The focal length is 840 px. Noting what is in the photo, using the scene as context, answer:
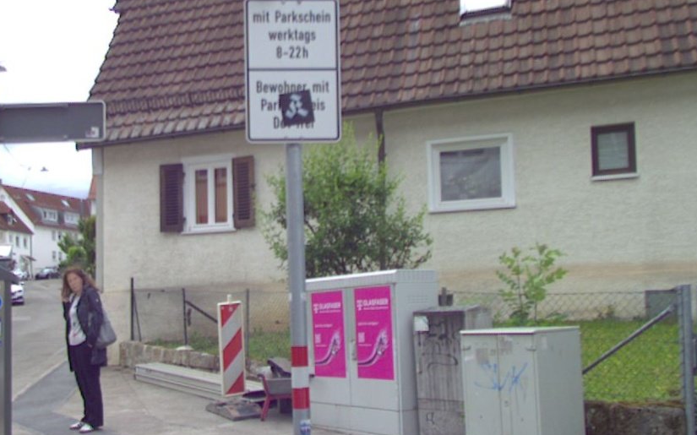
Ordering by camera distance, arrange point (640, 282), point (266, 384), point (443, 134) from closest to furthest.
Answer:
point (266, 384) → point (640, 282) → point (443, 134)

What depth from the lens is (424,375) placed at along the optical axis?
7513mm

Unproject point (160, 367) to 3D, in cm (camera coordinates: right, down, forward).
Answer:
(-284, 220, 1249)

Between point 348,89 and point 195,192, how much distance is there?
34.9 feet

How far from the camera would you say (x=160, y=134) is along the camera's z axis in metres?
13.8

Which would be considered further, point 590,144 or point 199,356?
point 590,144

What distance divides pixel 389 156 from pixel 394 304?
5909mm

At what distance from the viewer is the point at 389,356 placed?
7.64 metres

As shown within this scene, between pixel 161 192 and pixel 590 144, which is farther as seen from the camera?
pixel 161 192

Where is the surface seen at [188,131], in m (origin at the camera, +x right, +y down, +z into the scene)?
(-2.63, -1.39, 13.85)

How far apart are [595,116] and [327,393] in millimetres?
6532

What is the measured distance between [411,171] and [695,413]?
7.33 meters

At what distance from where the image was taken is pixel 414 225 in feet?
35.1

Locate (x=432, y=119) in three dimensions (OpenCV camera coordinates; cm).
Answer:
(120, -141, 1334)

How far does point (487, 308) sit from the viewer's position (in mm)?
7297

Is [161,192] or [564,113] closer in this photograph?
[564,113]

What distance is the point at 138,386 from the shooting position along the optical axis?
12034 mm

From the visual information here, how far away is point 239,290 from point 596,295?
5.28 metres

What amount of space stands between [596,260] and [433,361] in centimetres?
587

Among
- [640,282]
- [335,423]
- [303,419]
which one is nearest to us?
[335,423]

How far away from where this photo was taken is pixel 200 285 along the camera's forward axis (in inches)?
544

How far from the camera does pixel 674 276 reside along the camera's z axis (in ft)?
40.5

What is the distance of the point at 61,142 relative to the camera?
7.36m
